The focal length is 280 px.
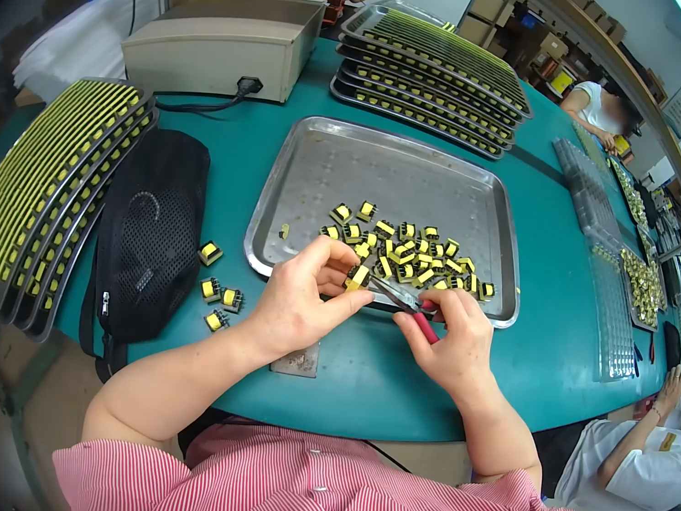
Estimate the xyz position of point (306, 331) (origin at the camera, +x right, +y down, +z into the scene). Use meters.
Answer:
(-0.026, 0.058, 0.207)

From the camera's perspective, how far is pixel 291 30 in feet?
1.07

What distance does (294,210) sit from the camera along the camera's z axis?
0.35 meters

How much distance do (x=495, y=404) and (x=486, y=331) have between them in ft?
0.28

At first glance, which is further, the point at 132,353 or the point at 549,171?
the point at 549,171

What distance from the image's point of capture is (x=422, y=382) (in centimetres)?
29.6

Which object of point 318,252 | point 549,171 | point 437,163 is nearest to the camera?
point 318,252

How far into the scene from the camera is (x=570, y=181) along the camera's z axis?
1.821 ft

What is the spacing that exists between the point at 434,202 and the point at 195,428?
1.914ft

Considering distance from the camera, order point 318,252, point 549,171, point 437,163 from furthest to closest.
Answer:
point 549,171, point 437,163, point 318,252

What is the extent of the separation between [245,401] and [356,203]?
28.3 cm

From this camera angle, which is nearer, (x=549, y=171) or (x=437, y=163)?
(x=437, y=163)

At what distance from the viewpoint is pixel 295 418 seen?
25.3 cm

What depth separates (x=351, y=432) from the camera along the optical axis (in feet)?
0.85

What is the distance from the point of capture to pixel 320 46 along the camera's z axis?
55.2 centimetres

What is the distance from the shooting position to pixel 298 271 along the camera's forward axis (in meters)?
0.21

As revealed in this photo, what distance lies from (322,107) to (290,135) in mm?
133

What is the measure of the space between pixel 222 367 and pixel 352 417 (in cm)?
15.6

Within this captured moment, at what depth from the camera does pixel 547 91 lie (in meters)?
1.75

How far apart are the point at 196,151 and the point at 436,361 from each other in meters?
0.37

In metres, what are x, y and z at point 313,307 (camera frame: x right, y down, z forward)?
(-0.021, 0.040, 0.213)

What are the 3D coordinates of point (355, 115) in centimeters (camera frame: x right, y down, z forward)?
(2.6, -25.5, 46.5)
